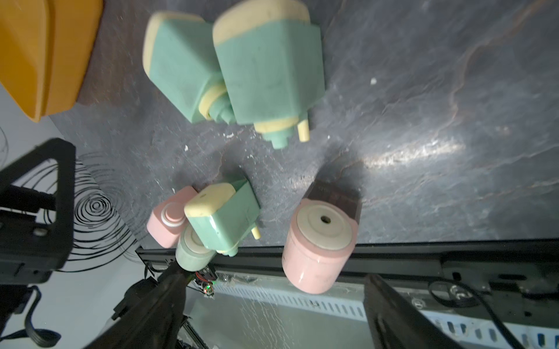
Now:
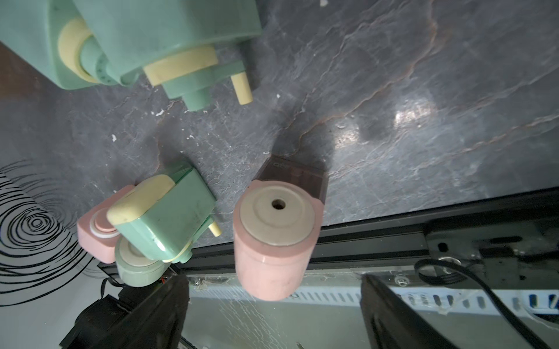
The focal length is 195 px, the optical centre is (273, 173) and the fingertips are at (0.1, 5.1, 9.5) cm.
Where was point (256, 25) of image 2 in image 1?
[322, 91]
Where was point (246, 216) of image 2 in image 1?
[302, 224]
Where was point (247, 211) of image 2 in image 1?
[303, 220]
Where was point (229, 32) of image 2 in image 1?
[311, 102]
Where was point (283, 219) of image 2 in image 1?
[329, 230]
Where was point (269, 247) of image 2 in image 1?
[318, 249]
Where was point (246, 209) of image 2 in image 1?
[302, 219]
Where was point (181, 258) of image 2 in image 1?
[231, 252]
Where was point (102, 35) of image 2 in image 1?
[237, 103]
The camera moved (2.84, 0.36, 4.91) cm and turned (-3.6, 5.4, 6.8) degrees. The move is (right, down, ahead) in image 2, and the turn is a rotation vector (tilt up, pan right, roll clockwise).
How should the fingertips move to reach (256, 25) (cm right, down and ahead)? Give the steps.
In image 1: (322, 91)
Lens distortion: small
Corrected for the turn = (322, 91) rotated by (3.6, -5.4, -6.8) degrees = (293, 73)
Disparity in y = 73 - 25 = 48 px
Pixels from centre = 73 - 173 = -100 px
Depth = (focal length · move down - pixels from centre · move ahead) / disparity = (195 · 0.36 - (-100) · 4.91) / 48 = (70.2 - (-491)) / 48 = 561.2 / 48 = 11.7 cm
Right of the camera ≈ -1.0 cm
Down from the camera ≈ -8.3 cm
From the fingertips = (right, down, depth) - fingertips = (-1.0, -8.3, 11.7) - (0.1, 5.1, 9.5) = (-1.1, -13.4, 2.2) cm
Is that point where the fingertips would close? no
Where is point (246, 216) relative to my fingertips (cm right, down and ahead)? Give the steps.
In image 1: (302, 224)
Lens distortion: small
Corrected for the turn = (302, 224) rotated by (3.6, -5.4, -6.8) degrees = (288, 208)
Disparity in x = 288 - 246 = 42 px
Pixels from centre = 288 - 273 = 15 px
Depth = (focal length · move right - pixels from centre · move ahead) / disparity = (195 · 2.84 - 15 · 4.91) / 42 = (553.8 - 73.65) / 42 = 480.15 / 42 = 11.4 cm
Right of the camera ≈ -1.6 cm
Down from the camera ≈ 2.3 cm
From the fingertips = (right, down, depth) - fingertips = (-1.6, 2.3, 11.4) - (0.1, 5.1, 9.5) = (-1.7, -2.8, 1.9) cm
Is that point where the fingertips would close? no
